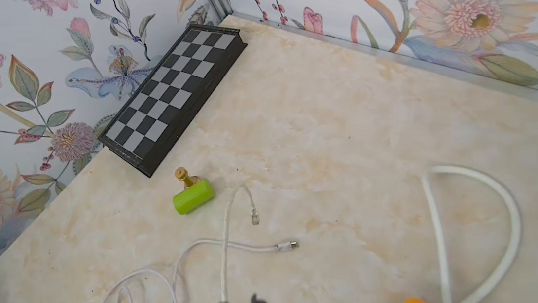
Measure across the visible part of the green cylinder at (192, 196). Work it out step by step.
Physical size ≈ 6.2 cm
Endpoints: (175, 207), (211, 186)
Size in pixels = √((211 − 175)² + (207 − 186)²) = 42 px
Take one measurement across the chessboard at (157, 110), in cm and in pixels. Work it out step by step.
Physical size ≈ 31.5 cm
Endpoints: (123, 158), (219, 27)
Size in pixels = √((219 − 123)² + (158 − 27)²) = 162 px
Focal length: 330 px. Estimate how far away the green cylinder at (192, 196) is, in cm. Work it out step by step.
Depth = focal length × physical size ÷ size in pixels = 330 × 6.2 ÷ 42 = 48.7 cm
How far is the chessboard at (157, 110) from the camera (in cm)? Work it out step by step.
Depth = focal length × physical size ÷ size in pixels = 330 × 31.5 ÷ 162 = 64.2 cm
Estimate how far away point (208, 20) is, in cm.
82.9
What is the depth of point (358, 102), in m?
0.481
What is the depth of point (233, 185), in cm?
49.8
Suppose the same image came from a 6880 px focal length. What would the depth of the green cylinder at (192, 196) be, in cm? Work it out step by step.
Depth = focal length × physical size ÷ size in pixels = 6880 × 6.2 ÷ 42 = 1015.6 cm
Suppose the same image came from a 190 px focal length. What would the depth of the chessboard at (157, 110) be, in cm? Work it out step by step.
Depth = focal length × physical size ÷ size in pixels = 190 × 31.5 ÷ 162 = 36.9 cm
